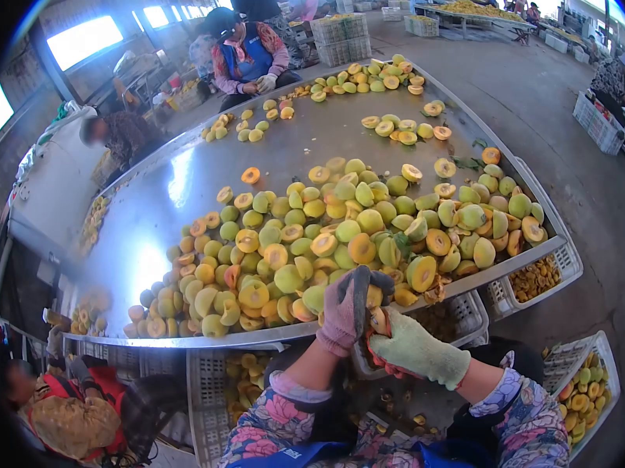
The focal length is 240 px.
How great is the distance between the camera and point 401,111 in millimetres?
726

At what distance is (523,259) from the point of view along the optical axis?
328 mm

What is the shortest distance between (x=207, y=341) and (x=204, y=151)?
83.5 cm

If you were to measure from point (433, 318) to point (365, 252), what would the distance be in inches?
18.28

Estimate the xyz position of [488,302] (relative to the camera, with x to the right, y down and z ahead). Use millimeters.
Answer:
(565, 225, 595)

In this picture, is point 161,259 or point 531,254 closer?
point 531,254

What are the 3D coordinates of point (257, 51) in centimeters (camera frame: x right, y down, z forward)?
(-33.4, -102.2, 103.2)

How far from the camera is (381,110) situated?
756mm

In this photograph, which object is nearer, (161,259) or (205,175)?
(161,259)

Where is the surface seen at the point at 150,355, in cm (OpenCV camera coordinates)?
(-70.8, 51.9, 75.8)

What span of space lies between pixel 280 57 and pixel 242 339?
4.523 ft

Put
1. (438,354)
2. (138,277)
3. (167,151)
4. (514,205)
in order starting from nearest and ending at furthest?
(438,354), (514,205), (138,277), (167,151)

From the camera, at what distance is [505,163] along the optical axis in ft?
1.554

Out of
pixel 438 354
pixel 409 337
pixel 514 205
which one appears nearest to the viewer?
pixel 438 354

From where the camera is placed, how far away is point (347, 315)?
287mm

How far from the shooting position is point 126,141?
3.846 ft

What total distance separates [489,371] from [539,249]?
0.295 meters

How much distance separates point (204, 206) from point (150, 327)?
0.425m

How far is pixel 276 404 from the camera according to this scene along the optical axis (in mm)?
281

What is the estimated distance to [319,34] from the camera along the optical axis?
1.791 m

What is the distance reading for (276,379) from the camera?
0.309m

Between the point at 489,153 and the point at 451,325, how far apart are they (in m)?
0.570

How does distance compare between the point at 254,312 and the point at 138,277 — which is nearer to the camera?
the point at 254,312
